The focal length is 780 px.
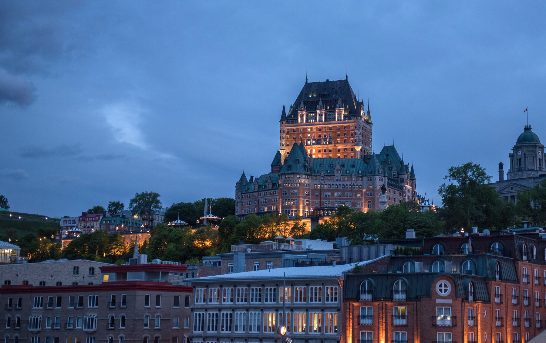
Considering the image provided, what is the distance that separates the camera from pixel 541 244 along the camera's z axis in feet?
257

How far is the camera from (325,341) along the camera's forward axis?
220ft

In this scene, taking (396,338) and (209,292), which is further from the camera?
(209,292)

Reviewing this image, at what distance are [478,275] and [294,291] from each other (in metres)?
16.4

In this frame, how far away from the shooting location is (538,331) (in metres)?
74.3

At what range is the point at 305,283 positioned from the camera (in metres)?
69.8

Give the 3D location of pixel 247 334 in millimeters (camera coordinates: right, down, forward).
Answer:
(-2370, 15226, 72938)

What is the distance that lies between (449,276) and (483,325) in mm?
6487

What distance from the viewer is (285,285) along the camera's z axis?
71.6 m

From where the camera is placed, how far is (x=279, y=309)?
235 ft

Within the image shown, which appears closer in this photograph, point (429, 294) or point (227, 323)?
point (429, 294)

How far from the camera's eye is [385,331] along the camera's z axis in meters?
65.2

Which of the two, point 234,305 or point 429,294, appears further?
point 234,305

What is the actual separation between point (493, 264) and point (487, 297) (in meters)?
3.23

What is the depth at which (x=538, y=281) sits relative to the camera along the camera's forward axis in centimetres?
7669

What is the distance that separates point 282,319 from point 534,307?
26450 millimetres

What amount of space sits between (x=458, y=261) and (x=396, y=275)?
839 centimetres

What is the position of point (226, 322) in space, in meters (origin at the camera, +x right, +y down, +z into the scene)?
(-4.49, 14.54, 75.25)

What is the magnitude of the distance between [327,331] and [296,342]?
10.9 feet

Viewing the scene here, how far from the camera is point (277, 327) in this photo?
70938 millimetres

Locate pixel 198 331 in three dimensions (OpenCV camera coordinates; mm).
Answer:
(-7415, 15838, 77312)
